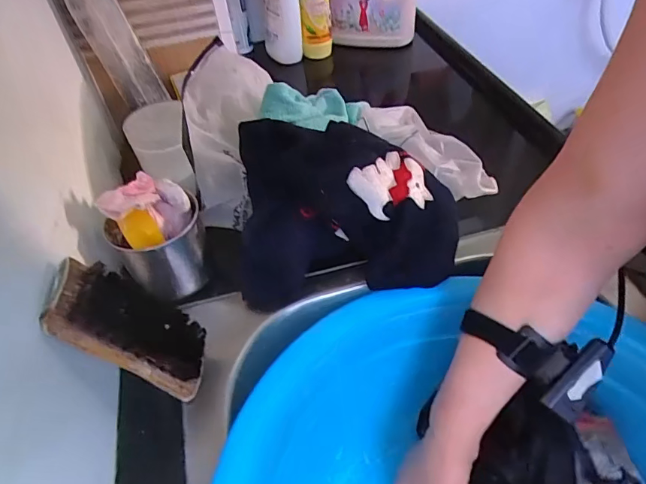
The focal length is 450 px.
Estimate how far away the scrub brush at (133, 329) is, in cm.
36.1
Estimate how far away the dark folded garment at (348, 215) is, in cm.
49.6
